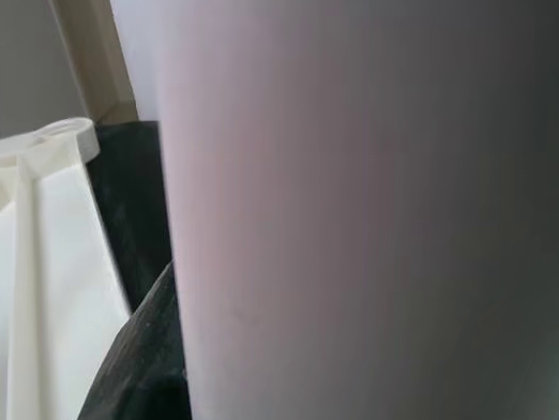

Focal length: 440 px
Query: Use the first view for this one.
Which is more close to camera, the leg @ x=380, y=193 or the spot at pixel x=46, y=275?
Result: leg @ x=380, y=193
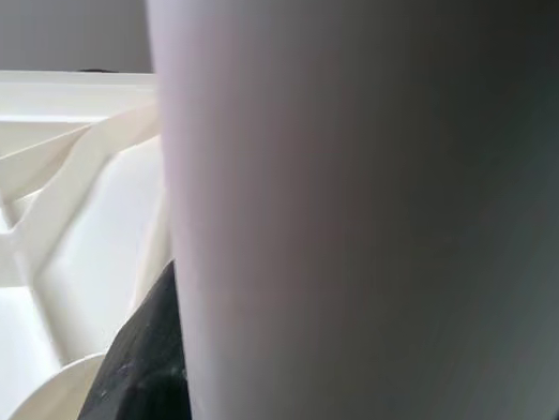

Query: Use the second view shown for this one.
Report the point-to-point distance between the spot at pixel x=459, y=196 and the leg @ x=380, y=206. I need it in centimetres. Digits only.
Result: 0.9
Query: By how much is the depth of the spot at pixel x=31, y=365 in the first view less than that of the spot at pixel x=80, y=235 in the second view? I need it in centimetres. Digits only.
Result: 3.6
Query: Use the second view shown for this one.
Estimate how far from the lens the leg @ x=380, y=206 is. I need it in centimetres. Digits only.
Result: 5.1
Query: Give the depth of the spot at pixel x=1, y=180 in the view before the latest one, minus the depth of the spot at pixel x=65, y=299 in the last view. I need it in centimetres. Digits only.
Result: 19.5
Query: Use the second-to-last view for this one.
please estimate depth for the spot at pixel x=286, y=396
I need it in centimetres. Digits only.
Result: 6.3
